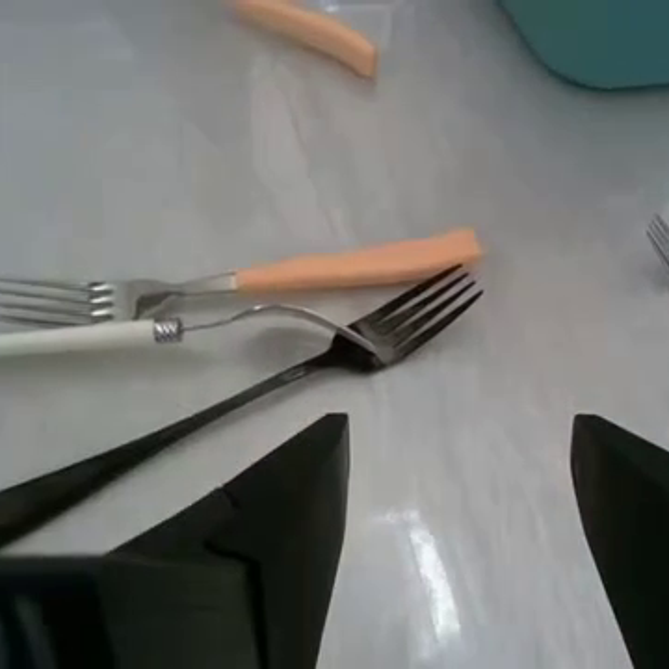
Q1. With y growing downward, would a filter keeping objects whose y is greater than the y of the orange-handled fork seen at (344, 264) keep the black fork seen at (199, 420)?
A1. yes

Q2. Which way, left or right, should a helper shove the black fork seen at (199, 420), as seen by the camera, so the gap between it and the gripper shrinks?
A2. right

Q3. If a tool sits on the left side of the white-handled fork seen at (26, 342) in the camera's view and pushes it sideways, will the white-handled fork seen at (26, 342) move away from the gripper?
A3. no

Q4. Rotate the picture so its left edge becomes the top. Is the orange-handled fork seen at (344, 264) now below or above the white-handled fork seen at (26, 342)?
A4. below

